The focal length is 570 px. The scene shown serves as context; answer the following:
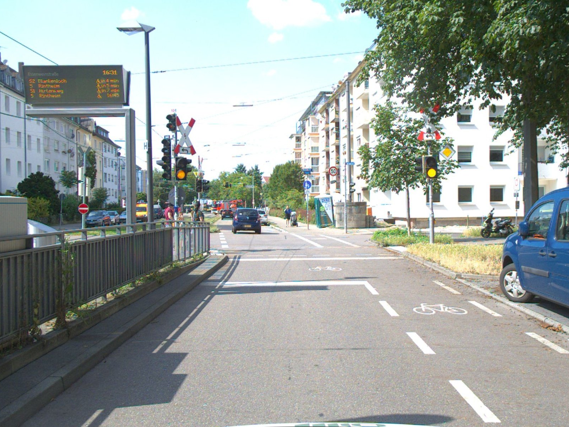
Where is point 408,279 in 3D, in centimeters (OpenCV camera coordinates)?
(258, 131, 1188)

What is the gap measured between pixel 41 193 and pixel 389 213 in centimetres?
3467

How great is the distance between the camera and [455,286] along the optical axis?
1076cm

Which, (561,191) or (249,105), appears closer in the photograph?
(561,191)

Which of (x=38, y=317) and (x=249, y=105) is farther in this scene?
(x=249, y=105)

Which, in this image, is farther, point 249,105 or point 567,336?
point 249,105

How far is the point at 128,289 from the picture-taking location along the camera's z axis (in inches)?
340

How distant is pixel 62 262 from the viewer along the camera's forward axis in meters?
6.20

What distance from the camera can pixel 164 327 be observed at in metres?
7.29

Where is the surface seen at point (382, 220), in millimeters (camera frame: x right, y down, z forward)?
(7726, 545, 44983)

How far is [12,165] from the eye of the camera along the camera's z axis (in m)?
63.7

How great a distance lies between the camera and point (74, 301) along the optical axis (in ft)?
21.0

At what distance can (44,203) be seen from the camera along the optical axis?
55.7 meters

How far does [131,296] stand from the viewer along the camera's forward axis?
26.8ft

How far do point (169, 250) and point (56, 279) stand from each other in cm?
556

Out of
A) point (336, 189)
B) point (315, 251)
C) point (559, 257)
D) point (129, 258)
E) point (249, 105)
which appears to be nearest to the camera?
point (559, 257)

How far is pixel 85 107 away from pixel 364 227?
31.4m

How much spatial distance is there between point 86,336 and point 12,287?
1.34 metres

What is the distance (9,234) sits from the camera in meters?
5.24

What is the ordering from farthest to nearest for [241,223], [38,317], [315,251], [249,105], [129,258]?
[249,105] > [241,223] > [315,251] > [129,258] > [38,317]

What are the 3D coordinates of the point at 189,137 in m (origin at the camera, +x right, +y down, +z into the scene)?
(-3.26, -2.47, 19.82)

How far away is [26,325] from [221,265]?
959 cm

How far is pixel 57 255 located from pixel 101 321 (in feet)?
3.95
